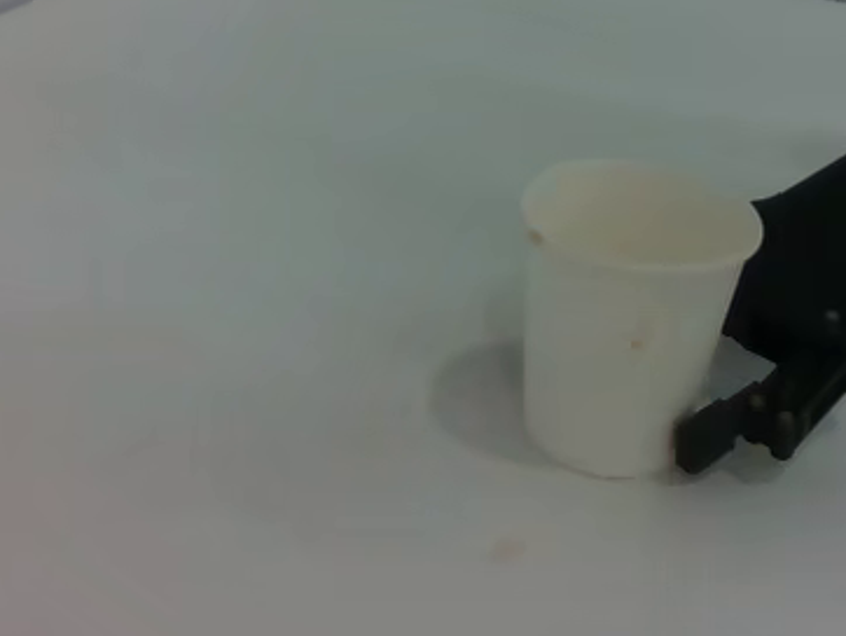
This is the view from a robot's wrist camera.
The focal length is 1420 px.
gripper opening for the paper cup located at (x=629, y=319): 61 mm.
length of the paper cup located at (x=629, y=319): 96 mm.
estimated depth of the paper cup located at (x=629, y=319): 399 mm.
